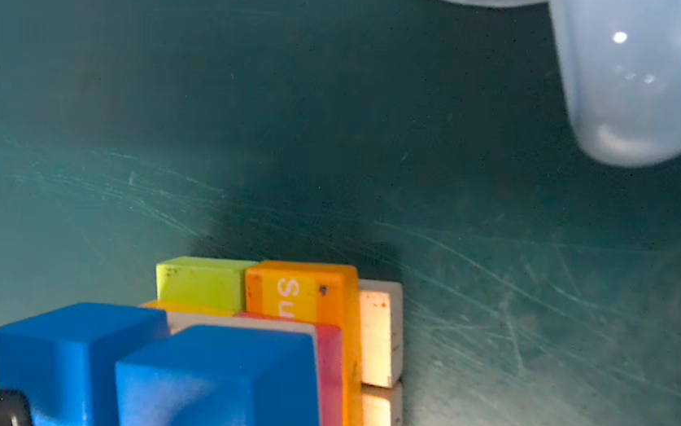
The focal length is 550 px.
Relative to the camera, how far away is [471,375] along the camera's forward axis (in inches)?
6.55

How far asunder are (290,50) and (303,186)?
0.040m

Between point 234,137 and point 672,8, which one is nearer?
point 672,8

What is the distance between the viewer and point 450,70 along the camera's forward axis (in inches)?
6.33

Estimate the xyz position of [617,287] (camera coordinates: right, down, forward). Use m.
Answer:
(0.062, 0.017, 0.155)

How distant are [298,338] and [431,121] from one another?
7.7cm

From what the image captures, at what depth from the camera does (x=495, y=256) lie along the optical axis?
0.530 feet

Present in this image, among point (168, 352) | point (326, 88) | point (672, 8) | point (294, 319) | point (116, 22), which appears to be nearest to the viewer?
point (672, 8)

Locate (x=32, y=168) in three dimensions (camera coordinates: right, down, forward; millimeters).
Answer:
(-133, -19, 214)

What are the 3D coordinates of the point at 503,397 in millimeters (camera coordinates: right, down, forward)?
(40, 46, 164)

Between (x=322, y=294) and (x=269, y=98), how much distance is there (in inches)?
2.54

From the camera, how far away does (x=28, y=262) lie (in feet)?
0.719

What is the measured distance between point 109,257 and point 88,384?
4.45 inches

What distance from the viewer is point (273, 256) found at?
181 mm

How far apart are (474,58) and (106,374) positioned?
118 mm

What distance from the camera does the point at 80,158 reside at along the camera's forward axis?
205 mm

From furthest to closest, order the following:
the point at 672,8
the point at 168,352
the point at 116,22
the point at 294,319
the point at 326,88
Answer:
the point at 116,22 > the point at 326,88 > the point at 294,319 > the point at 168,352 > the point at 672,8

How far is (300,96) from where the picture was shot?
0.174 metres

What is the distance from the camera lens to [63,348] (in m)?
0.101

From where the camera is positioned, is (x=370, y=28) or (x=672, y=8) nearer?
(x=672, y=8)

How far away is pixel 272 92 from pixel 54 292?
5.03 inches

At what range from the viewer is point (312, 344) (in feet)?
0.369

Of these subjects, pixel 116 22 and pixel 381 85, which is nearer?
pixel 381 85
